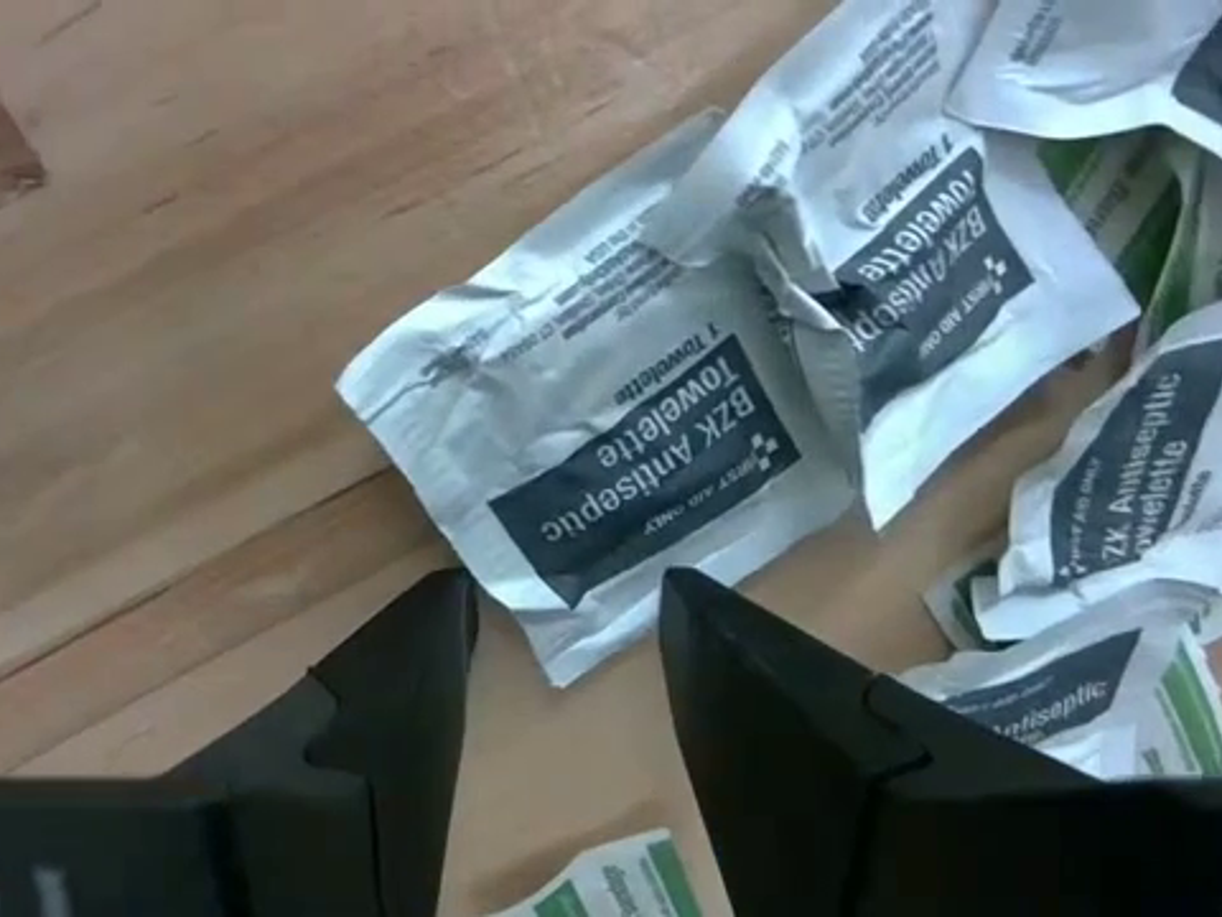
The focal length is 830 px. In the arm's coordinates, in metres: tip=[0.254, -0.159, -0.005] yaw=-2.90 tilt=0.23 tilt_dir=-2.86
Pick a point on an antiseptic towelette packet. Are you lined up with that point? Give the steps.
Antiseptic towelette packet: at (604, 447)
Spot straight below the gripper: (570, 609)
Error right in the picture ≈ 0.001 m
Error up in the picture ≈ 0.025 m
Picture right, in the arm's axes = (cos(yaw), sin(yaw)) = (cos(-2.90), sin(-2.90)) = (-0.971, -0.239)
Picture up, in the arm's axes = (-sin(yaw), cos(yaw)) = (0.239, -0.971)
Move = error right × picture right + error up × picture up = 0.001 × (-0.971, -0.239) + 0.025 × (0.239, -0.971) = (0.005, -0.025) m
New position = tip + move = (0.254, -0.159) + (0.005, -0.025) = (0.259, -0.184) m
Length of the move = √(0.005² + (-0.025)²) = 0.025 m
Lined up (within 0.02 m)? 0.025 ≥ 0.02, so no
